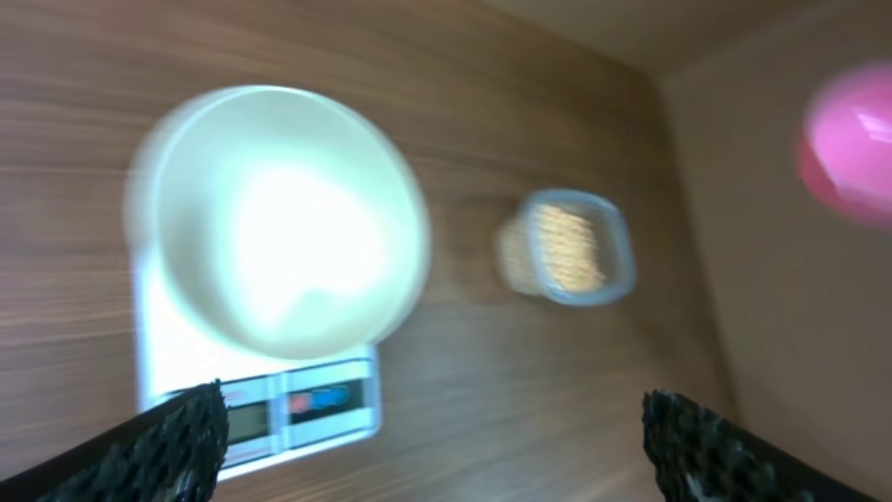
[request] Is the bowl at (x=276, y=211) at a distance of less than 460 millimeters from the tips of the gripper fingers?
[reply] yes
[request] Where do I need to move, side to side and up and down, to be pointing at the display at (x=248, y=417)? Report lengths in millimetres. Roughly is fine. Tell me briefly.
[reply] It needs 131 millimeters to the left and 158 millimeters down.
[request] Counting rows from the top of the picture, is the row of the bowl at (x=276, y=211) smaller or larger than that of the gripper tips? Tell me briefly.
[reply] The row number is smaller for the bowl at (x=276, y=211).
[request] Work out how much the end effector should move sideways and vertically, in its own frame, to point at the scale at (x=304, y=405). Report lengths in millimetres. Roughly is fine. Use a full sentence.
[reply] It's 102 millimeters to the left and 168 millimeters down in the gripper's frame.
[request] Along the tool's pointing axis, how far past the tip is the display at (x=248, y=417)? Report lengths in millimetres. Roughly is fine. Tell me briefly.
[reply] Still 149 millimeters.
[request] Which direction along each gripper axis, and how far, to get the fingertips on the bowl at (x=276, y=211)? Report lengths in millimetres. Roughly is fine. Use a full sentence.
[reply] It's 121 millimeters to the left, 43 millimeters down and 230 millimeters forward in the gripper's frame.
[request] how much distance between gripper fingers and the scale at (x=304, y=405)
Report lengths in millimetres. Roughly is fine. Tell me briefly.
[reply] 260 millimeters away.
